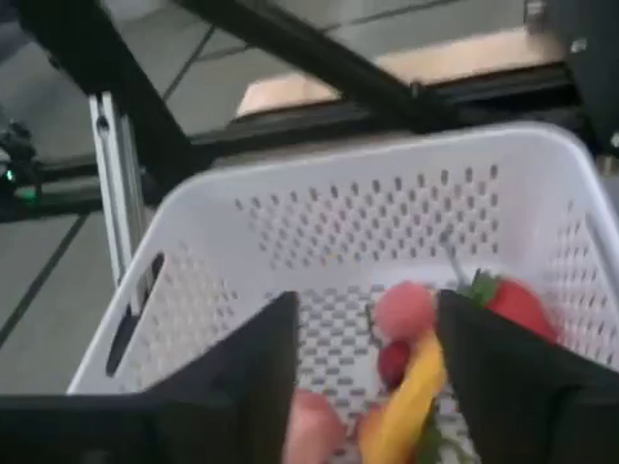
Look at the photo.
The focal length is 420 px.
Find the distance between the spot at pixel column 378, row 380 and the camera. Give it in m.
0.205
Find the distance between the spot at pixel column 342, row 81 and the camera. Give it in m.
0.244
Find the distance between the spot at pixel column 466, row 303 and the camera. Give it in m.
0.093
